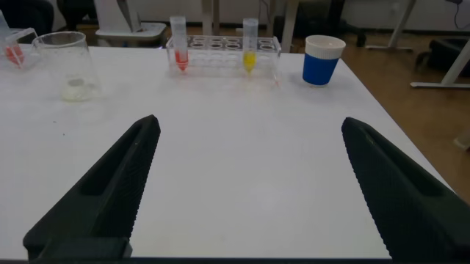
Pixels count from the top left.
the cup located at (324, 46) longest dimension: 103mm
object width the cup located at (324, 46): 65mm
